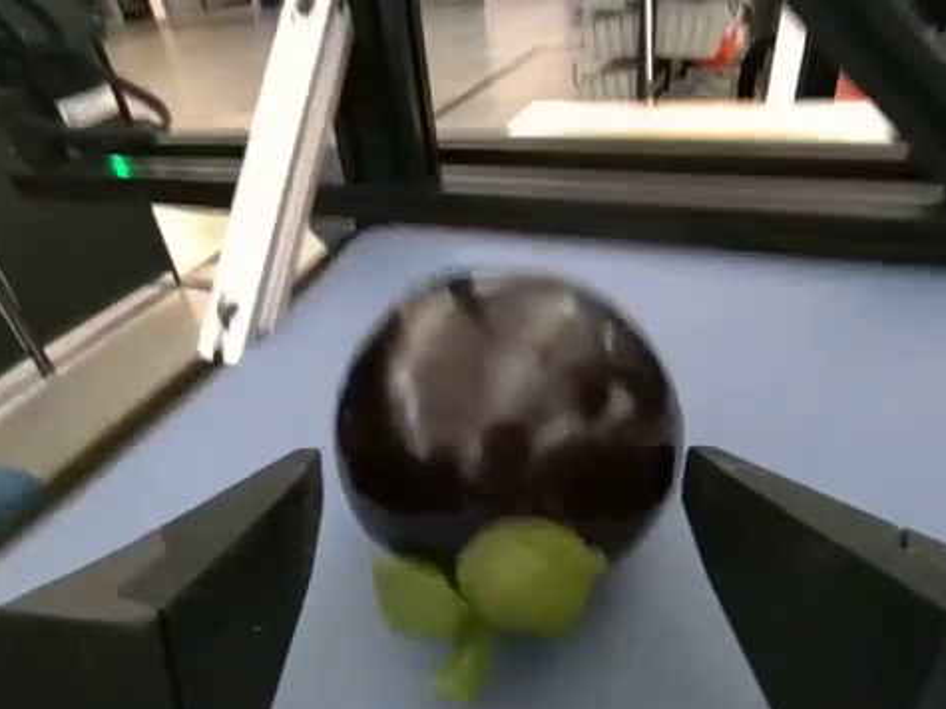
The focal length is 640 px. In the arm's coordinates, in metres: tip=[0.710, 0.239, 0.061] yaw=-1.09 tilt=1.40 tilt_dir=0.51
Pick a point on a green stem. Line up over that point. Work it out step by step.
Green stem: at (530, 576)
Spot straight below the gripper: (501, 469)
Error right in the picture ~ 0.002 m
Error up in the picture ~ -0.022 m
Picture right, in the arm's axes = (cos(yaw), sin(yaw)) = (cos(-1.09), sin(-1.09)) = (0.462, -0.887)
Picture up, in the arm's axes = (-sin(yaw), cos(yaw)) = (0.887, 0.462)
Move = error right * picture right + error up * picture up = 0.002 * (0.462, -0.887) + (-0.022) * (0.887, 0.462) = (-0.019, -0.012) m
Goal = tip + move = (0.710, 0.239) + (-0.019, -0.012) = (0.691, 0.227) m
Distance to move = sqrt((-0.019)**2 + (-0.012)**2) = 0.022 m
Lined up to begin with (within 0.02 m)? 0.022 >= 0.02, so no
